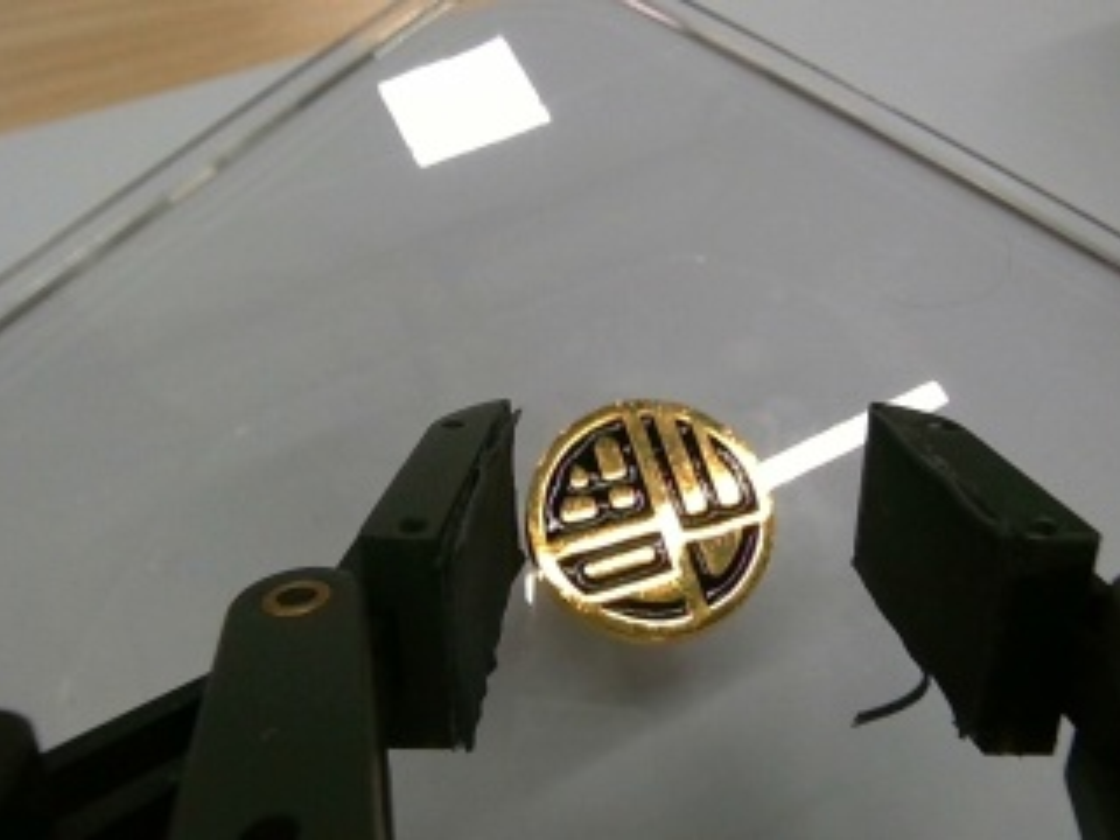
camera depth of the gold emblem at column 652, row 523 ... 10 cm.
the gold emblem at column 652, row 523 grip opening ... 3 cm.
